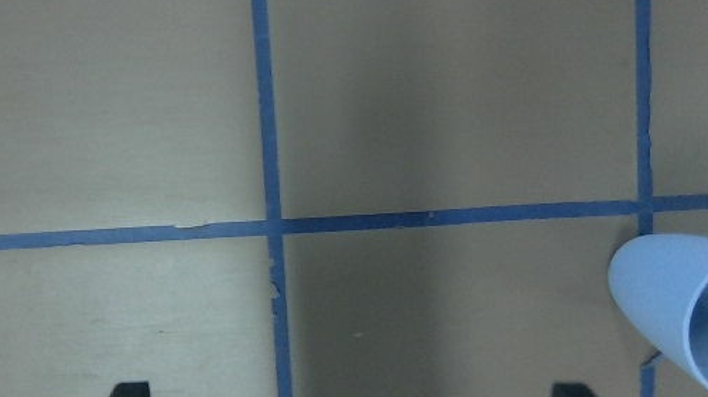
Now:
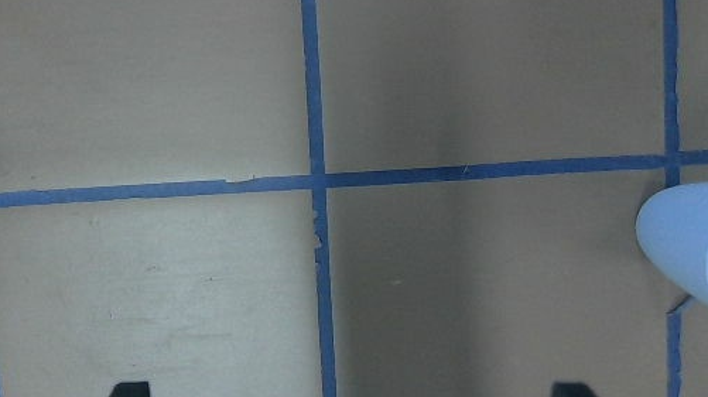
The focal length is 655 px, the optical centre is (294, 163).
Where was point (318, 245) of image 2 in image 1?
[275, 295]
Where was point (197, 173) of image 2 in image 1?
[144, 218]
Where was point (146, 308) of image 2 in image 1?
[90, 362]
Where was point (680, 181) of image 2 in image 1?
[653, 229]
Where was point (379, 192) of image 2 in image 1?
[340, 239]
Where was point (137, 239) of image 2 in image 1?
[80, 289]
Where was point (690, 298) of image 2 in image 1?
[663, 355]
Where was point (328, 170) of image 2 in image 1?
[285, 215]
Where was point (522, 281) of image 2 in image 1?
[489, 331]
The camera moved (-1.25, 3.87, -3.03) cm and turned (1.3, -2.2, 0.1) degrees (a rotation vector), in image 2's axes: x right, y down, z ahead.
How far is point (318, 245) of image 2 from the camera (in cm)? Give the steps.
Match in image 1: (275, 295)
Lens distortion: small
Corrected for the turn = (275, 295) rotated by (-1.3, 2.2, -0.1) degrees = (300, 310)
Shift in y = 310 - 245 = 65 px
Pixels from centre = 310 - 163 = 147 px
Depth = (focal length * move down - pixels from centre * move ahead) / shift = (655 * 3.87 - 147 * (-3.03)) / 65 = (2534.85 - (-445.41)) / 65 = 2980.26 / 65 = 45.9 cm
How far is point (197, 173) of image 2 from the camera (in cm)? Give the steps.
Match in image 1: (144, 218)
Lens distortion: small
Corrected for the turn = (144, 218) rotated by (-1.3, 2.2, -0.1) degrees = (170, 233)
Shift in y = 233 - 173 = 60 px
Pixels from centre = 233 - 163 = 70 px
Depth = (focal length * move down - pixels from centre * move ahead) / shift = (655 * 3.87 - 70 * (-3.03)) / 60 = (2534.85 - (-212.1)) / 60 = 2746.95 / 60 = 45.8 cm
